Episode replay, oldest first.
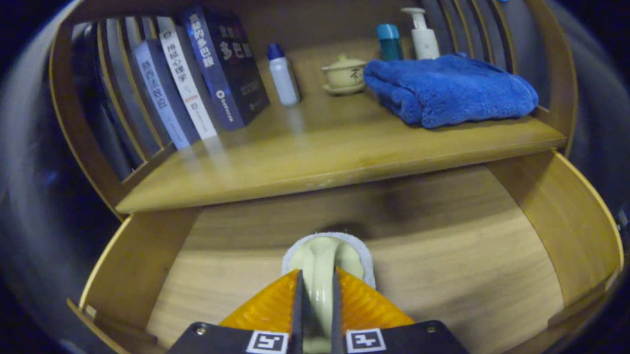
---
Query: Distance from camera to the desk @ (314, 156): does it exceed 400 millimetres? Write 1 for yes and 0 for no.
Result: 0
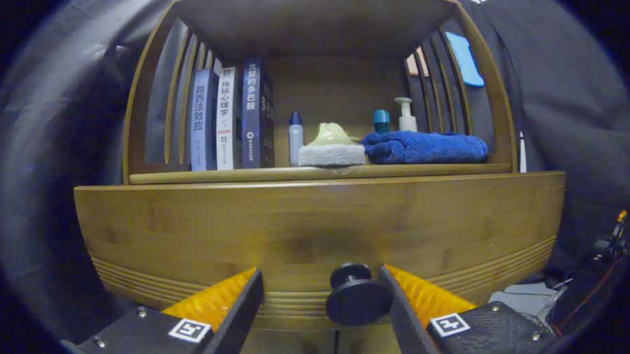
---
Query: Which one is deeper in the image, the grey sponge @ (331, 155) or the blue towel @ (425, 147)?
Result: the blue towel
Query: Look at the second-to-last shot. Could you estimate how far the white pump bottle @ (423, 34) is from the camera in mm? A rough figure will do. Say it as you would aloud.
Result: two hundred eighty-nine millimetres
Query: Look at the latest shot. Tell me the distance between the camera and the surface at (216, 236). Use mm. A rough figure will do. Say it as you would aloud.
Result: one hundred fifty millimetres
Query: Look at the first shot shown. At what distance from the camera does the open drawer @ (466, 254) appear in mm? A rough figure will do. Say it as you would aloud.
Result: one hundred ninety-two millimetres
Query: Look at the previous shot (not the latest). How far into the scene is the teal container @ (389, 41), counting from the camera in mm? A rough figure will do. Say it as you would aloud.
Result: three hundred fourteen millimetres
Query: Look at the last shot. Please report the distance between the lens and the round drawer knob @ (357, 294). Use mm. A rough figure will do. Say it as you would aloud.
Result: one hundred thirteen millimetres
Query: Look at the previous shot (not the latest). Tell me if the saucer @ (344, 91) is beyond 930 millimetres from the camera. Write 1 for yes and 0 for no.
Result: 0
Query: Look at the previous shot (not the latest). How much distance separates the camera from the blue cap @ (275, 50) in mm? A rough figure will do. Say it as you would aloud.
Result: three hundred fifty-four millimetres
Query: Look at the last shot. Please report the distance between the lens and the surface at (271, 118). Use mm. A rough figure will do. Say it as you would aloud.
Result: five hundred twenty millimetres
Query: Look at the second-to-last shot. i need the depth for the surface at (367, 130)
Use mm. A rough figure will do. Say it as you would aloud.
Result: two hundred thirty-one millimetres
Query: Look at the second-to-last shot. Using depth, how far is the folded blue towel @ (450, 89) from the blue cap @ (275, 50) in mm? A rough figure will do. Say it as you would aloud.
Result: three hundred sixteen millimetres
